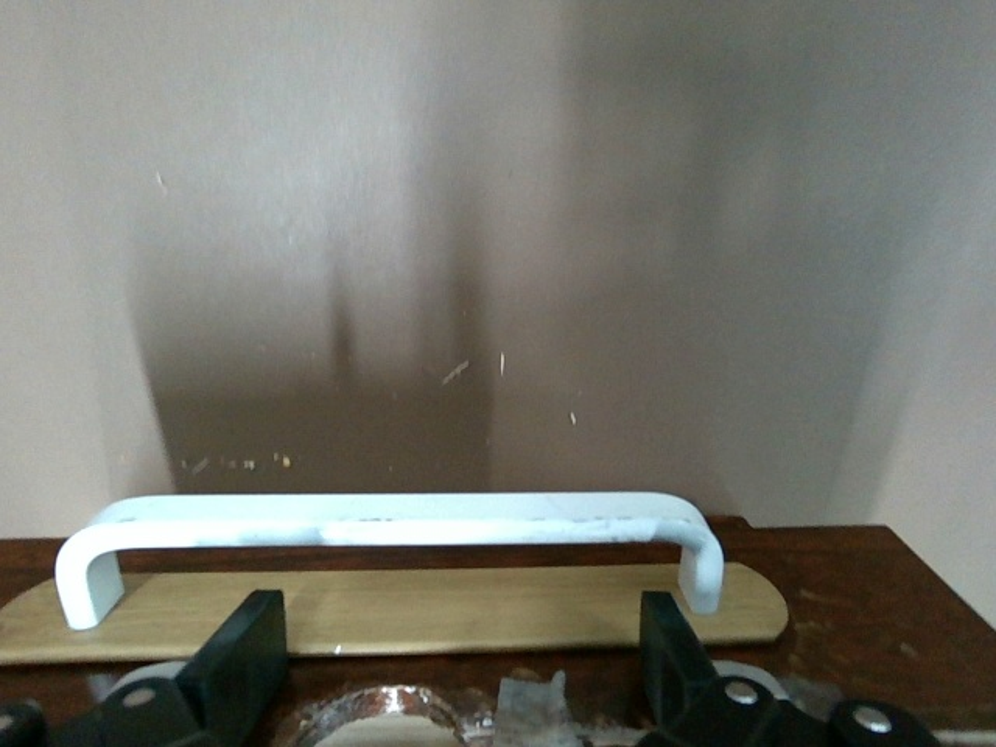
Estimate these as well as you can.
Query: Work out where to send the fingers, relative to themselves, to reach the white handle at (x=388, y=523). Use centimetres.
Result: 2.0 centimeters left, 2.5 centimeters up, 0.3 centimeters back
